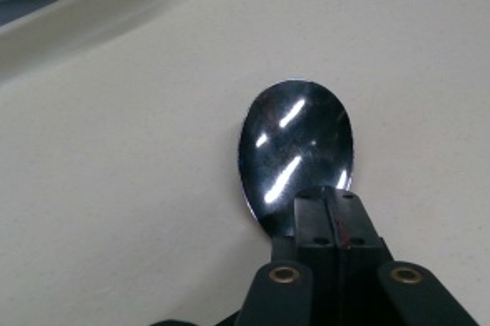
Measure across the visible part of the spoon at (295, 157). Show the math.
Actual span ≈ 3.2 cm
Endpoints: (238, 157), (353, 157)
Span in the image = 353 - 238 = 115 px
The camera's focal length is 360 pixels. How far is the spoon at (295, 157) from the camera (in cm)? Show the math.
Depth = focal length × actual span / span in the image = 360 × 3.2 / 115 = 10.0 cm
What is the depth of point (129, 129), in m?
0.12
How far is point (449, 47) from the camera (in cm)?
15.4
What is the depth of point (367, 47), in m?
0.15
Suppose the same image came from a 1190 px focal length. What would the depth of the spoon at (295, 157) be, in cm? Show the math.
Depth = focal length × actual span / span in the image = 1190 × 3.2 / 115 = 33.1 cm
